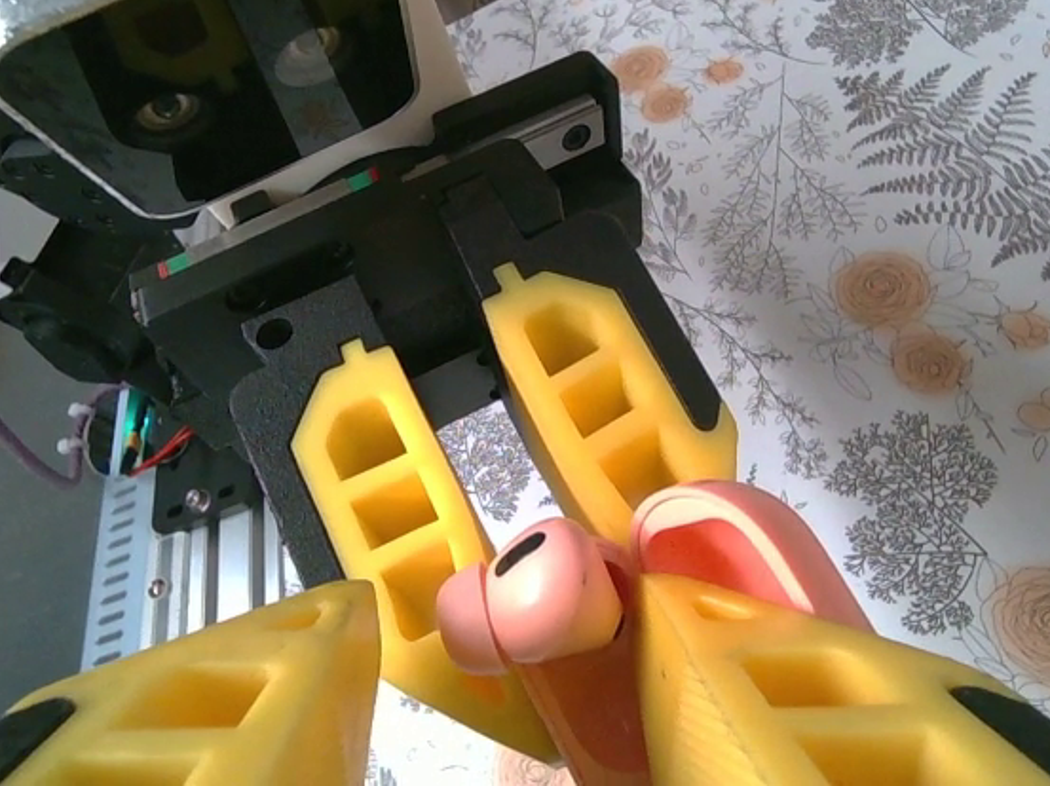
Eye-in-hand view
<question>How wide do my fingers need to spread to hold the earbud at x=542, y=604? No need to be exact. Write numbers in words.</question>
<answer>fourteen millimetres</answer>
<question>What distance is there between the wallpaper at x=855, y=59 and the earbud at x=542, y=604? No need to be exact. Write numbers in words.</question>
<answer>four hundred sixteen millimetres</answer>
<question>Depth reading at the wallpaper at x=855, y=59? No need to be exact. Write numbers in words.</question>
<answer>four hundred six millimetres</answer>
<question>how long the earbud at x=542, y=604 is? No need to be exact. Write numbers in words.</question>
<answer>twenty-two millimetres</answer>
